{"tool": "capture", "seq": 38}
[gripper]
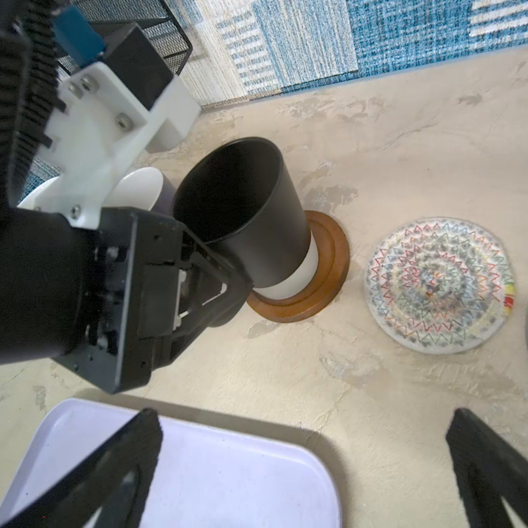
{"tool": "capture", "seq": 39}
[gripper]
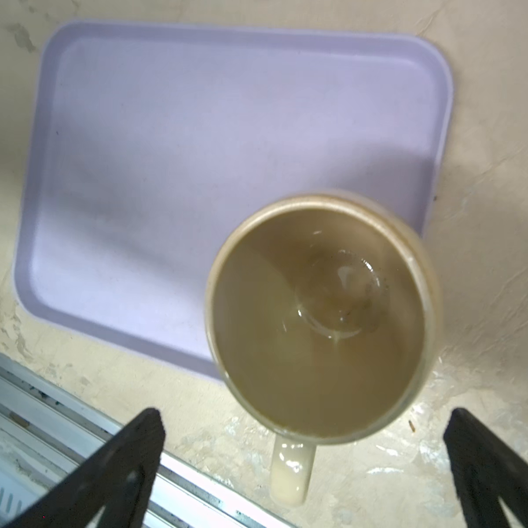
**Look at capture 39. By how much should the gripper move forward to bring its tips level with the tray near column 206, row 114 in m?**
That'd be 0.175 metres.

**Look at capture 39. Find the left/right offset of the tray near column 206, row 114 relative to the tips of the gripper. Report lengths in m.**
Close to 0.068 metres left.

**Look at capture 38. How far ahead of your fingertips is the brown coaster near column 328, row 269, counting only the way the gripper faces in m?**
I'd say 0.166 metres.

